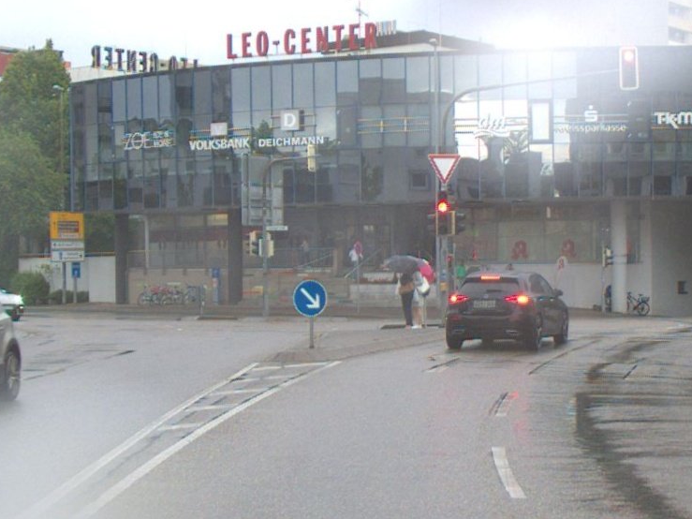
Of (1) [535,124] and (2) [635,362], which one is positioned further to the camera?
(1) [535,124]

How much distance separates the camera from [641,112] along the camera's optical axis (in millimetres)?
73345

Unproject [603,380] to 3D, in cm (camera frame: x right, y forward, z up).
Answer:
(363, 2117, -163)

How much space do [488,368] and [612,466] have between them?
11.2m

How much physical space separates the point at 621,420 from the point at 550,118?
58394 mm

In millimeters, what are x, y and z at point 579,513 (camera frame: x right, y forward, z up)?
(1512, 9756, -1574)

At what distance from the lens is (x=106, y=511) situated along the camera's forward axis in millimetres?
9680

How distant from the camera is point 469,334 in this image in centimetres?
2852

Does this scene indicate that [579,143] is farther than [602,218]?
No

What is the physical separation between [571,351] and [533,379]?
241 inches

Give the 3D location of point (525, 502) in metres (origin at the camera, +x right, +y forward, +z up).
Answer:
(1.23, 10.30, -1.58)

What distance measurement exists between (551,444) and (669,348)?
50.2 ft

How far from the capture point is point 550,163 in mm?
73475

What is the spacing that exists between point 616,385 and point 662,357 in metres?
6.27

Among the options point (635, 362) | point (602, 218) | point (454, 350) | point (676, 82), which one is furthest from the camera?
point (602, 218)

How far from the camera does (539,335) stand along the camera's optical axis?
93.1 ft

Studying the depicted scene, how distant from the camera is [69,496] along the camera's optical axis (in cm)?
1035

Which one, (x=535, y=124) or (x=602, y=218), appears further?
(x=602, y=218)

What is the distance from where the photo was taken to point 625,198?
7635 cm

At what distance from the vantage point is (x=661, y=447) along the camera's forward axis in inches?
536

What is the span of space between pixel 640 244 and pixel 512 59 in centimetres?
1207

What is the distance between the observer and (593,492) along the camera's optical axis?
35.7 ft

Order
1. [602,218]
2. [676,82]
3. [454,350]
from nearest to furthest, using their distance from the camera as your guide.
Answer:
[454,350], [676,82], [602,218]
